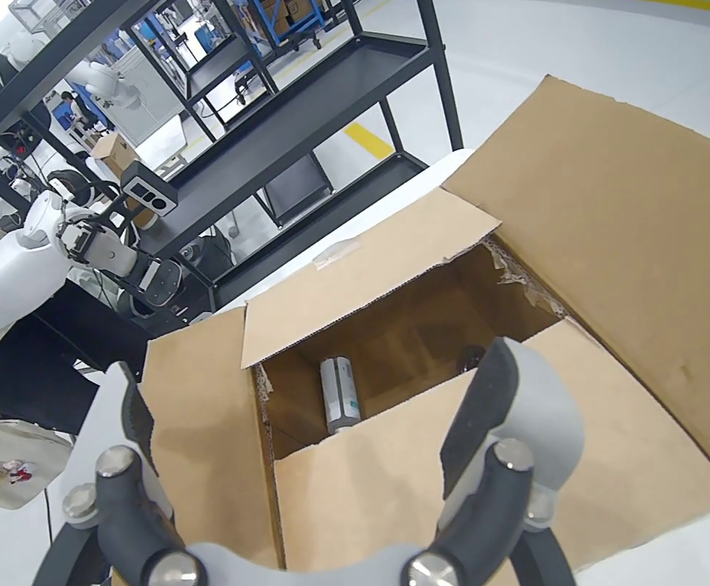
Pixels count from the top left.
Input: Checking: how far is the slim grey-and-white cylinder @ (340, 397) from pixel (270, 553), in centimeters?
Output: ~18.9 centimeters
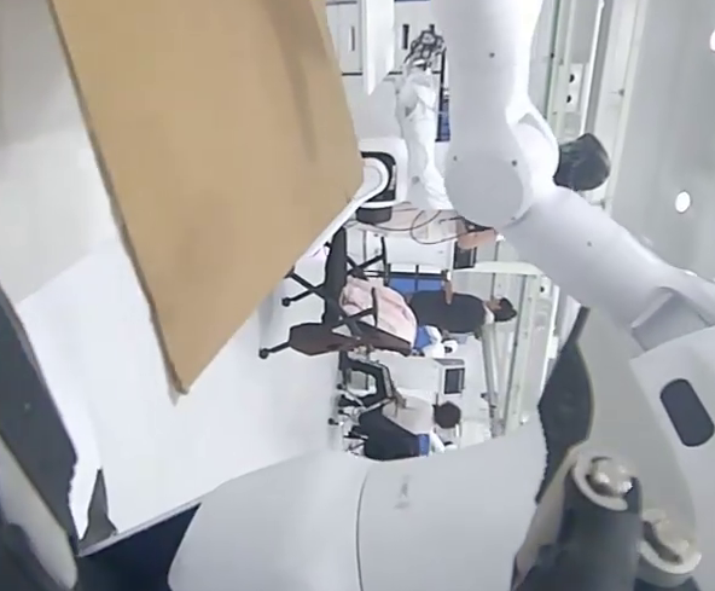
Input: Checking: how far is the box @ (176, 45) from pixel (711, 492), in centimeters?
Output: ~39.2 centimeters
